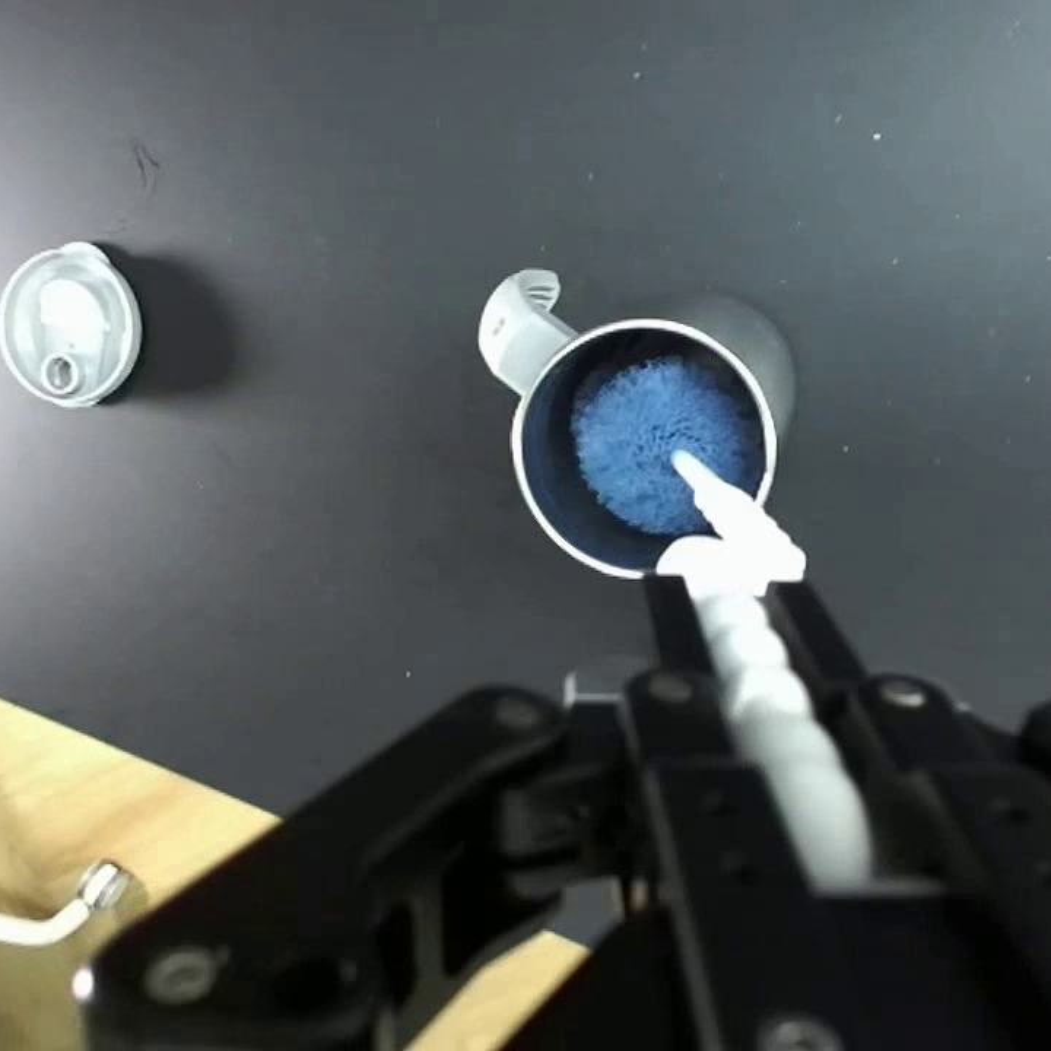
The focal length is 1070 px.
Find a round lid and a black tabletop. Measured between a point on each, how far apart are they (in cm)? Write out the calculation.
Round lid: pixel (67, 327), depth ≈ 62.7 cm
Black tabletop: pixel (282, 480), depth ≈ 63.3 cm
Difference across the image ≈ 15.3 cm
Depth difference = 63.3 - 62.7 = 0.6 cm
Distance = √(difference across the image² + depth difference²) = √(15.3² + 0.6²) = 15.3 cm
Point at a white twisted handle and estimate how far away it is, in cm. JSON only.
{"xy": [772, 701], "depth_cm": 13.5}
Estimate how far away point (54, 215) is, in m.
0.63
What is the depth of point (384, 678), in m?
0.65
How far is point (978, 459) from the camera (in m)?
0.54
